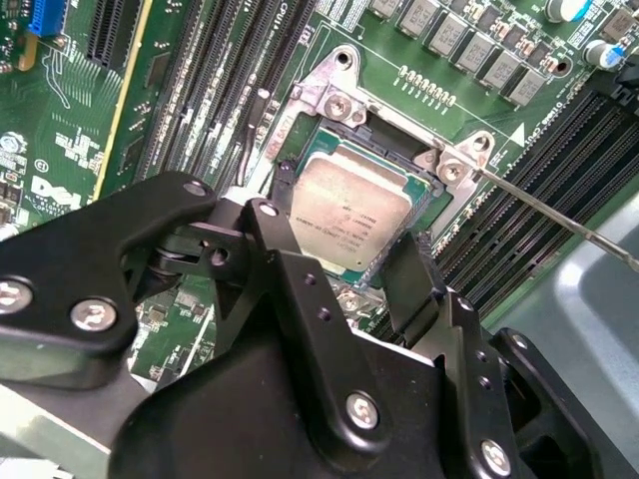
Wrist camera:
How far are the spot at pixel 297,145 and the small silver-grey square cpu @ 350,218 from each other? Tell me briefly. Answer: Straight line: 0.033 m.
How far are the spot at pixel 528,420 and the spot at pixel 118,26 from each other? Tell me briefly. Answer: Straight line: 0.159 m.
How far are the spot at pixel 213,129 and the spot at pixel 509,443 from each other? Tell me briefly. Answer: Straight line: 0.123 m.
